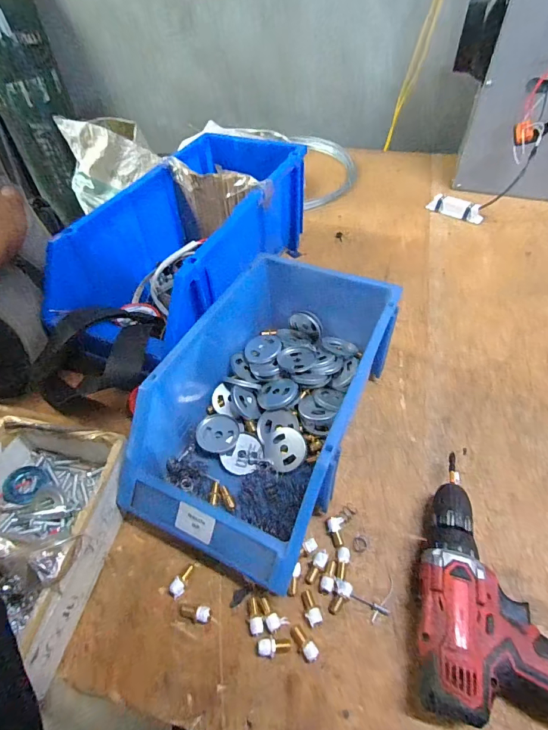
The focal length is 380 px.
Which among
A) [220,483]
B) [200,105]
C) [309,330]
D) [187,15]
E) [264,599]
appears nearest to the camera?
[264,599]

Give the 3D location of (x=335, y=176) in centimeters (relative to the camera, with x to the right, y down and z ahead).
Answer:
(15.6, -48.1, 96.3)

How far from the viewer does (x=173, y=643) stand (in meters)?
0.339

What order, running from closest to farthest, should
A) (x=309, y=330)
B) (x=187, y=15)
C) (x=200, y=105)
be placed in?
(x=309, y=330)
(x=187, y=15)
(x=200, y=105)

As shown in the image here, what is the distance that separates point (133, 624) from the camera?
0.351 m

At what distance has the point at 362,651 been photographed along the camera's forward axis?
329 mm

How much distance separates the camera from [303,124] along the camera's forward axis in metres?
1.134

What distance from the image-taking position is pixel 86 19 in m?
1.121

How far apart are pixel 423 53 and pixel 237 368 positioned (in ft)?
3.127

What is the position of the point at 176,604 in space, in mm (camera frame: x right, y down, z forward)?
(-92, 225, 355)

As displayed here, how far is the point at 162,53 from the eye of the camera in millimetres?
1130

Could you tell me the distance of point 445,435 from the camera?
1.523 ft

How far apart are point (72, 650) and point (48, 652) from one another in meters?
0.029

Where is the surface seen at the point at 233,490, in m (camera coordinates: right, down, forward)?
(-0.044, 0.139, 0.417)

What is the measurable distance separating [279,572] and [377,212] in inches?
29.63

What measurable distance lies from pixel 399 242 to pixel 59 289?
2.001ft

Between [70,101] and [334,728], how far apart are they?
5.517 feet

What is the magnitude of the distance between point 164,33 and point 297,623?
1.451 metres

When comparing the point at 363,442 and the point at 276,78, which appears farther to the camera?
the point at 276,78

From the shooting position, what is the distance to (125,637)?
1.127 ft

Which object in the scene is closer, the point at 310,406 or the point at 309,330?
the point at 310,406

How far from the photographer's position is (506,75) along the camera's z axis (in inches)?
31.00
